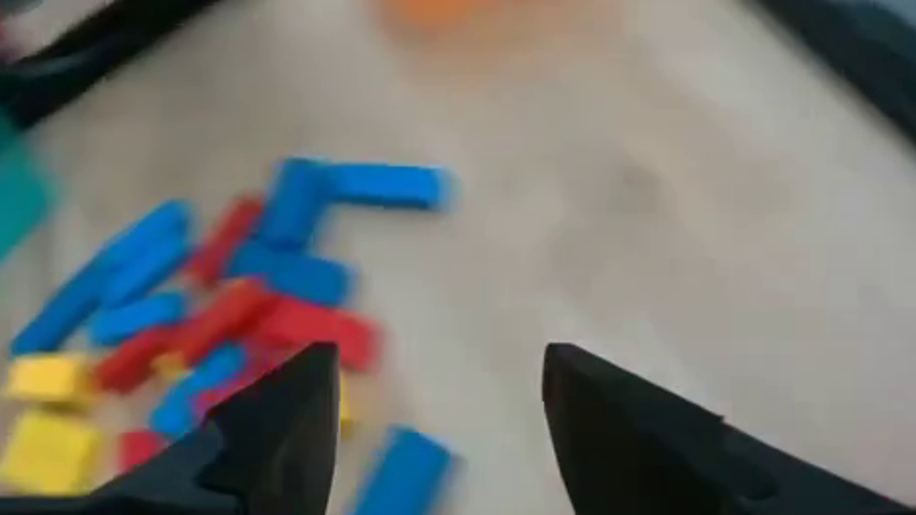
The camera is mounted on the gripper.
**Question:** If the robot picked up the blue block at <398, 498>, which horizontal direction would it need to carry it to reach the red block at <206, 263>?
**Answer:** left

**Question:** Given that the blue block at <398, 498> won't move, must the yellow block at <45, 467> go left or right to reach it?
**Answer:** right

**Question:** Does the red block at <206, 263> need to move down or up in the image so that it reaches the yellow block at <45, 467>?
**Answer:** down

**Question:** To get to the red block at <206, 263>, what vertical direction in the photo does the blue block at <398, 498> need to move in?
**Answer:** up

